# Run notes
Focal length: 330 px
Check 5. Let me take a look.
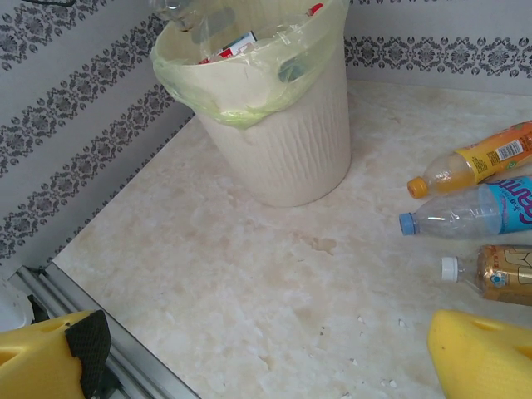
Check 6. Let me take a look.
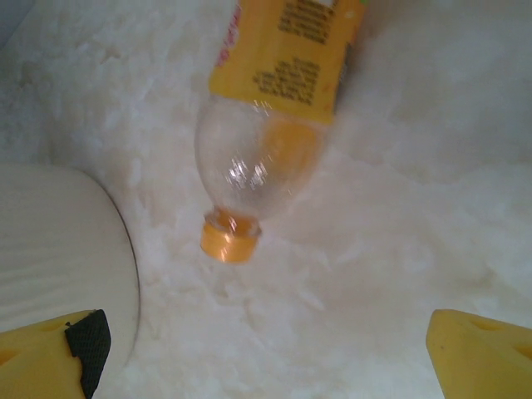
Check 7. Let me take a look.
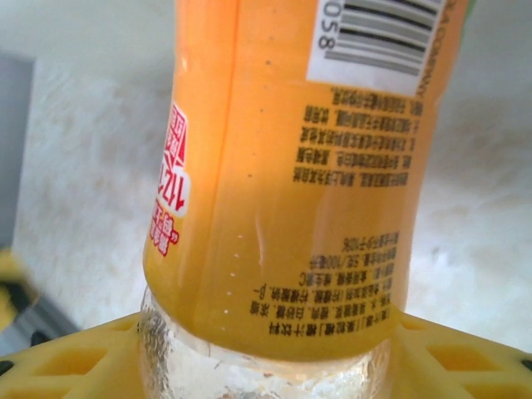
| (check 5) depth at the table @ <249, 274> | 530 mm |
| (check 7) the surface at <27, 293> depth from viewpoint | 151 mm |
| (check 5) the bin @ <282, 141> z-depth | 455 mm |
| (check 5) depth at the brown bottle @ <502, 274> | 361 mm |
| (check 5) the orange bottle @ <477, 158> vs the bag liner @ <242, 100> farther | The orange bottle |
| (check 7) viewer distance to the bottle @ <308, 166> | 48 mm |
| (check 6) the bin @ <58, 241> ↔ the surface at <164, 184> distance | 83 mm |
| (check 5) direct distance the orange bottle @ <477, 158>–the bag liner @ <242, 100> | 346 mm |
